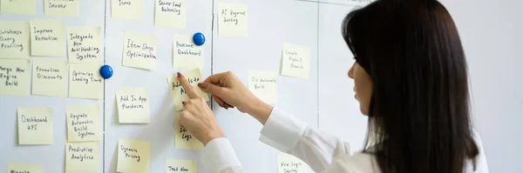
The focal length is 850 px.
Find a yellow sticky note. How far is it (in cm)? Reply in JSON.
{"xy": [181, 91], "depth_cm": 172.2}
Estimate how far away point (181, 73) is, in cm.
172.4
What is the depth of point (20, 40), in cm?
159.8
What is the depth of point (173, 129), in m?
1.715
